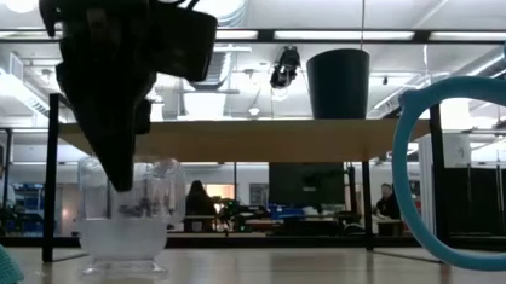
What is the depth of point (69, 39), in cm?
26.3
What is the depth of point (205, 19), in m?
0.28
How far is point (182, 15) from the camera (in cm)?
28.1
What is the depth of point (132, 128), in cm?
26.3
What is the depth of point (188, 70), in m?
0.31
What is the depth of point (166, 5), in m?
0.28
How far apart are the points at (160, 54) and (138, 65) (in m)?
0.06
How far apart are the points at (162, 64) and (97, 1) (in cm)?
11.4
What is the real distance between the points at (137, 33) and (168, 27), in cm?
2.4
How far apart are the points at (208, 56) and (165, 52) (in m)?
0.03
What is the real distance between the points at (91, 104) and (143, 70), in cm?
4.1
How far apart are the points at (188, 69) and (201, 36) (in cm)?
3.7
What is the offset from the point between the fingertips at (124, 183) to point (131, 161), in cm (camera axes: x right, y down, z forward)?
0.6, -1.4, -0.4
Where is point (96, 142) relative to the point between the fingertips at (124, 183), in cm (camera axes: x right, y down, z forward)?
-1.7, -2.7, -0.9
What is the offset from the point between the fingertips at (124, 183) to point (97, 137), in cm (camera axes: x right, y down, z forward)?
-1.6, -3.0, -0.9
